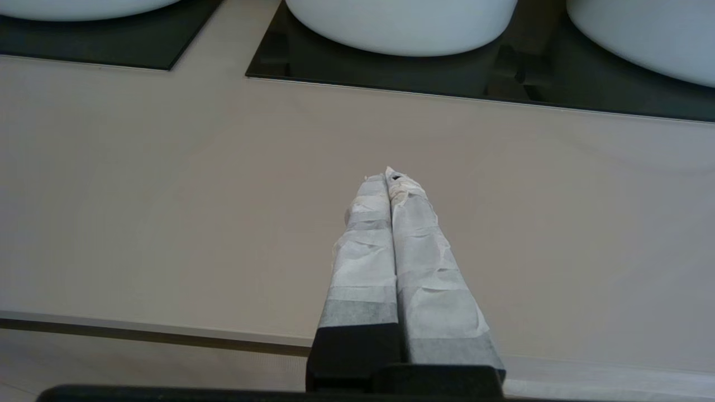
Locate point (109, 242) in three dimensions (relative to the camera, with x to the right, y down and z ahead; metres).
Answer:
(-0.180, 0.028, 0.257)

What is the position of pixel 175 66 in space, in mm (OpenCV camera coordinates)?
(-199, -147, 385)

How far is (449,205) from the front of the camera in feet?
0.947

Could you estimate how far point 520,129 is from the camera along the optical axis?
34.8 centimetres

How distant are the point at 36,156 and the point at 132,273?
0.520ft

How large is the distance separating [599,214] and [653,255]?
46 mm

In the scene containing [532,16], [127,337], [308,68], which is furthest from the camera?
[532,16]

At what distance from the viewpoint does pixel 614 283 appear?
25.5cm

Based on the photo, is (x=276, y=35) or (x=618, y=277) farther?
(x=276, y=35)

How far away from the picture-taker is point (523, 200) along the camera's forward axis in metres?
0.295

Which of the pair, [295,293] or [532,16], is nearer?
[295,293]

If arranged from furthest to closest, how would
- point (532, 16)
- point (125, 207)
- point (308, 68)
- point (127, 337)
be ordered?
point (532, 16)
point (308, 68)
point (125, 207)
point (127, 337)

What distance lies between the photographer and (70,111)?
1.101 ft

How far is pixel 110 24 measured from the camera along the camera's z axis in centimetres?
42.7

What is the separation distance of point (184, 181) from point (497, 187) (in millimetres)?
259

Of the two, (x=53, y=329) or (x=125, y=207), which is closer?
(x=53, y=329)

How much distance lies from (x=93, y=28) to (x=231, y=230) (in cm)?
35.1

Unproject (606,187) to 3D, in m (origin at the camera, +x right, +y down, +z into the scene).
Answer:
(0.213, -0.013, 0.308)

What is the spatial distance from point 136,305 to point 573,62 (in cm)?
50.4

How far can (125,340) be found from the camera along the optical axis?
0.219 metres

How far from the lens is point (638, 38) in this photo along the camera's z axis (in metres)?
0.409

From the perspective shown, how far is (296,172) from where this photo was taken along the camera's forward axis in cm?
30.3

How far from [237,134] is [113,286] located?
15.7 centimetres
